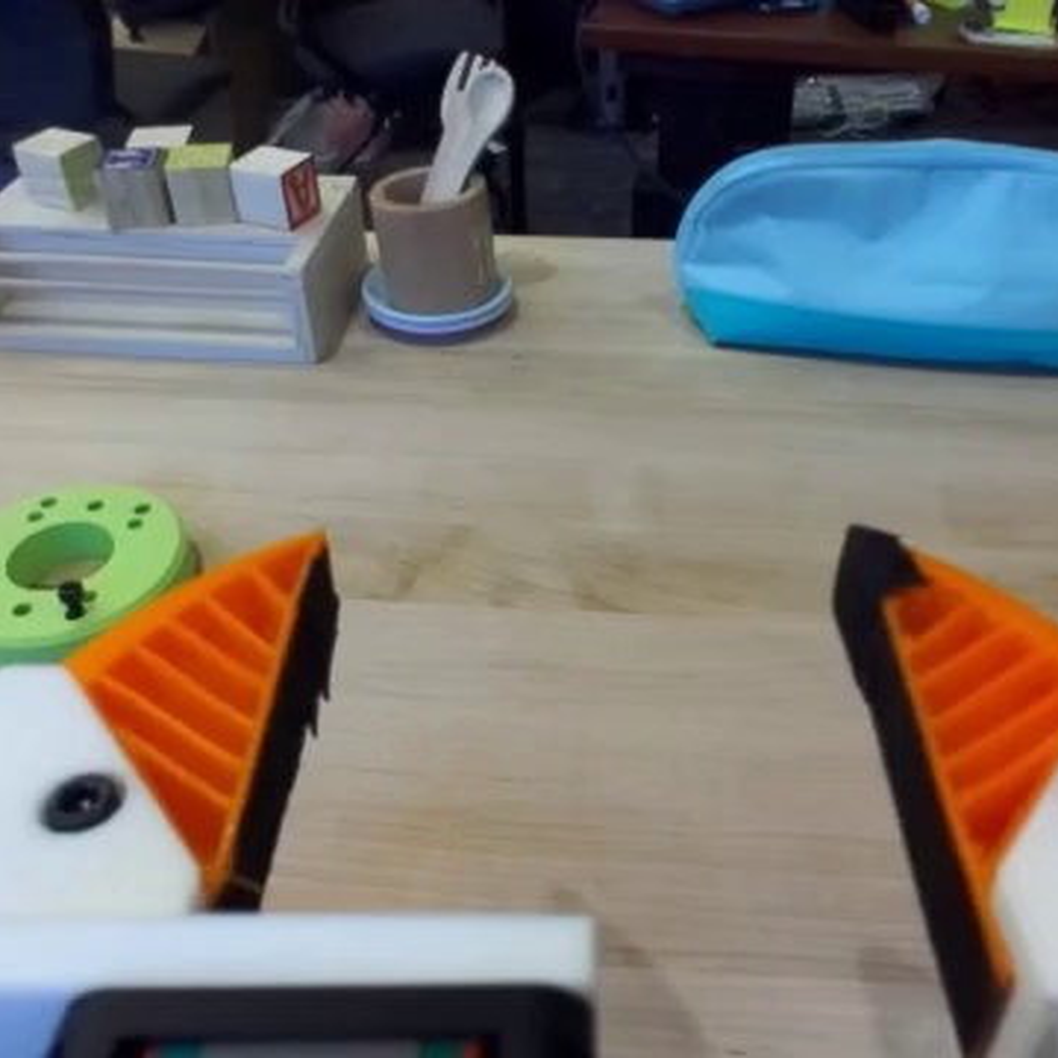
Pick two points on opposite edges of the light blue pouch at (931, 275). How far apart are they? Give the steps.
Physical size ~ 10.0 cm
Endpoints: (924, 359), (943, 142)
Size in pixels = sqrt((943 - 924)**2 + (359 - 142)**2) = 218 px
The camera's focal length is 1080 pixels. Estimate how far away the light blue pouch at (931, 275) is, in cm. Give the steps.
Distance = focal length * physical size / size in pixels = 1080 * 10.0 / 218 = 49.5 cm
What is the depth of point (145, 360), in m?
0.538
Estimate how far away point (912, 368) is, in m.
0.529
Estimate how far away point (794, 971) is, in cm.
29.5
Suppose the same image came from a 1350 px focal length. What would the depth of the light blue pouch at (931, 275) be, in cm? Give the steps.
Distance = focal length * physical size / size in pixels = 1350 * 10.0 / 218 = 61.9 cm
